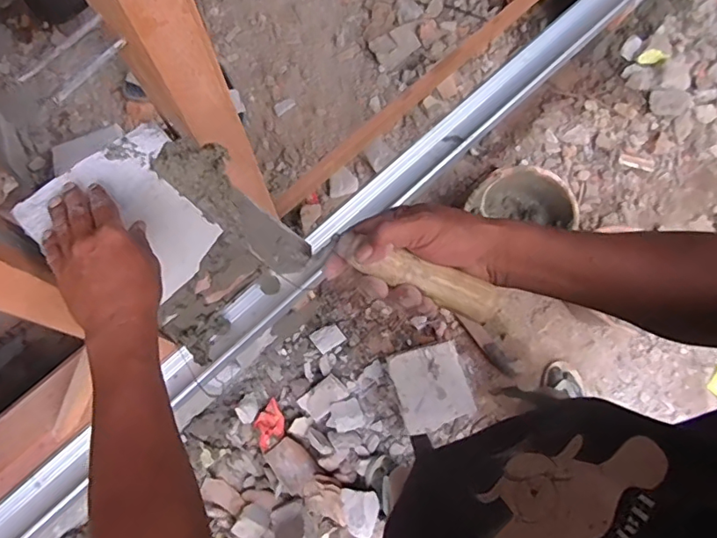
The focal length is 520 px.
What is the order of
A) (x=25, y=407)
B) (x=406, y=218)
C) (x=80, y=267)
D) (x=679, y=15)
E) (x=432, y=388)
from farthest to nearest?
1. (x=679, y=15)
2. (x=432, y=388)
3. (x=25, y=407)
4. (x=80, y=267)
5. (x=406, y=218)

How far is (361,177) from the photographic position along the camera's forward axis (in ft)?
4.819

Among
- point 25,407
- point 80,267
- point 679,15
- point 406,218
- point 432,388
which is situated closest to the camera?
point 406,218

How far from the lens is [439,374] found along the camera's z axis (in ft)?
4.119

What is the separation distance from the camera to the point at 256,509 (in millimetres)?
1237

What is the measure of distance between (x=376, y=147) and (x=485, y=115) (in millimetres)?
415

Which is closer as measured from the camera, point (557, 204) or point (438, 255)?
point (438, 255)

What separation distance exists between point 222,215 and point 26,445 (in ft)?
2.095

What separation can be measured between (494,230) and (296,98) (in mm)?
1250

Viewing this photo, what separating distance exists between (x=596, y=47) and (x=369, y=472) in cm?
135.5

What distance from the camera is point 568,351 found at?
1342 millimetres

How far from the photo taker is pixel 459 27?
156.1 cm

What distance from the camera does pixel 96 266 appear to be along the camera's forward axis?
0.444 m

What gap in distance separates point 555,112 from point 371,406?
99.1 cm

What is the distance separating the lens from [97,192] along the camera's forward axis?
0.505 metres

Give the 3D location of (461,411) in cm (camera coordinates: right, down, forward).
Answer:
(24.6, 34.0, 124.5)

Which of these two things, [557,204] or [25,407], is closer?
[25,407]

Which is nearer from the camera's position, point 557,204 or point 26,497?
point 26,497

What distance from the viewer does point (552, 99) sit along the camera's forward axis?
1.547 m

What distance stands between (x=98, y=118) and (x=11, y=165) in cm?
26.3

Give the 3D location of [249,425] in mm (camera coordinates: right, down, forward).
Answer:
(-268, 382, 1282)

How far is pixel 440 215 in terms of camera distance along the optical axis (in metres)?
0.410

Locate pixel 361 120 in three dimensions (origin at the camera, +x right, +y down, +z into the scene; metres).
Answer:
(0.009, -0.436, 1.541)
